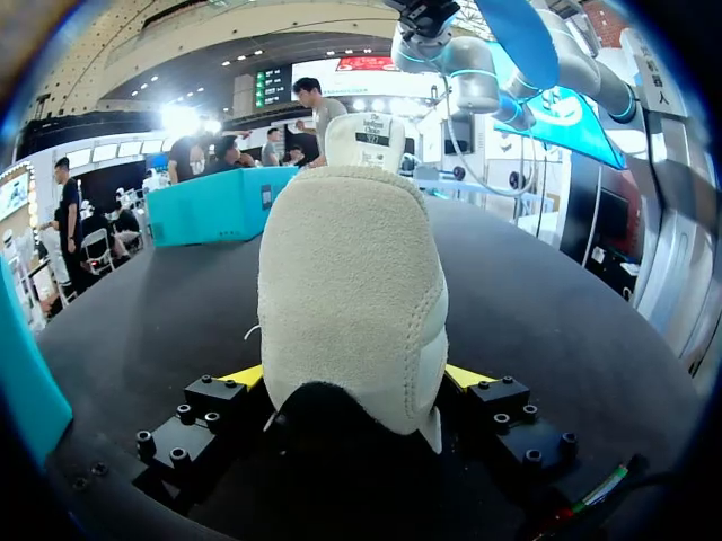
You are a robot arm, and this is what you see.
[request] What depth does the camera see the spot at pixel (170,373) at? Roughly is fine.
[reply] roughly 13 cm
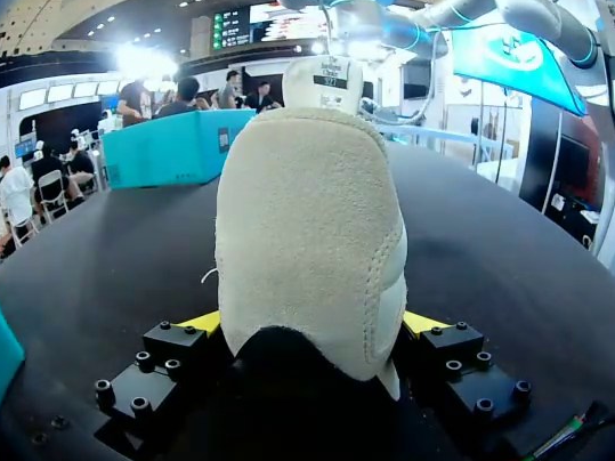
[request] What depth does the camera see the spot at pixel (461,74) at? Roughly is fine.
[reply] roughly 94 cm
